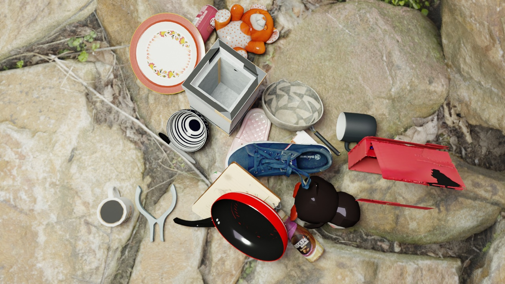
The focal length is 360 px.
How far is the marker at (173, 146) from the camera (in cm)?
104.5
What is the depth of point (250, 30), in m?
1.024
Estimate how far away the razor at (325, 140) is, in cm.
108.7
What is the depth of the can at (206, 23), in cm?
107.5
